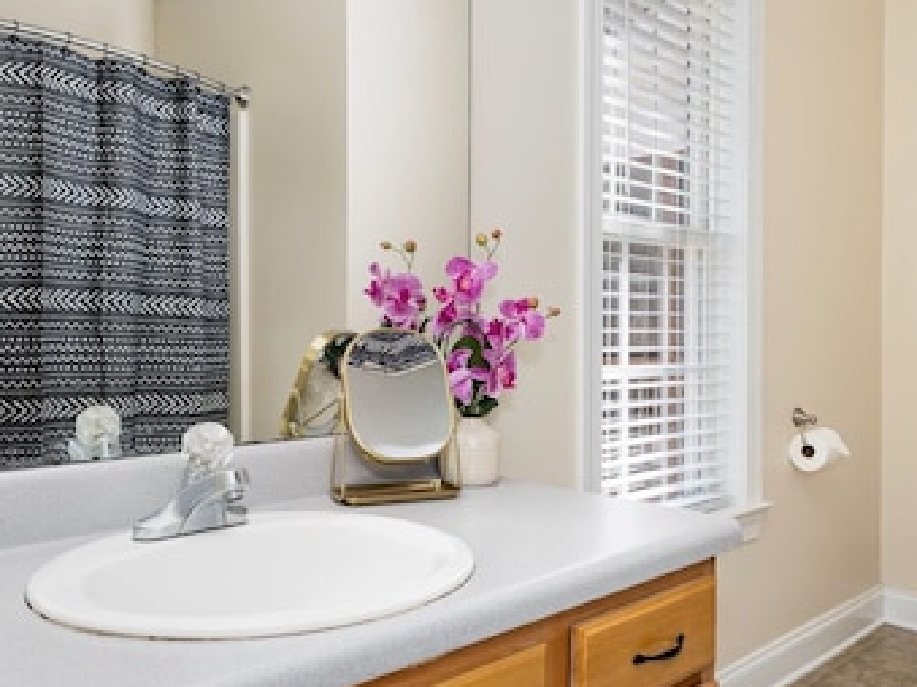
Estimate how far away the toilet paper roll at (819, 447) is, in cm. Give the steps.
Endpoints: (789, 461), (840, 437)
Physical size ≈ 16.8 cm
Size in the image = √((840 − 789)² + (461 − 437)²) = 56 px
Focal length ≈ 930 px
Depth = focal length × physical size ÷ size in the image = 930 × 16.8 ÷ 56 = 279.0 cm
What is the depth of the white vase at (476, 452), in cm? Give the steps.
Endpoints: (476, 417), (476, 487)
Physical size ≈ 11.8 cm
Size in the image = 487 − 417 = 70 px
Depth = focal length × physical size ÷ size in the image = 930 × 11.8 ÷ 70 = 156.8 cm
